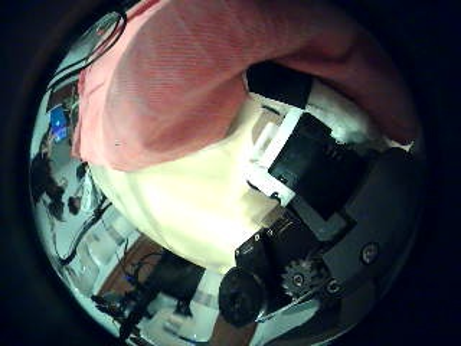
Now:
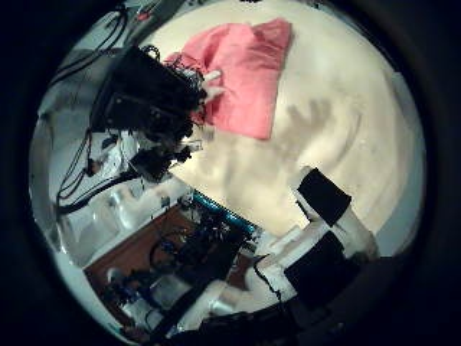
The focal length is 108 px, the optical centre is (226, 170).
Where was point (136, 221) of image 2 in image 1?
[104, 260]
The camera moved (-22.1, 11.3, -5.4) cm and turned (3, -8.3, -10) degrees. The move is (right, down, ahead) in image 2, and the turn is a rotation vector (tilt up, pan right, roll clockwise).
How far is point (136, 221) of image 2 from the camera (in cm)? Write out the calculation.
Match in image 1: (104, 260)
Lens distortion: too large to triangulate
Depth ≈ 27.5 cm
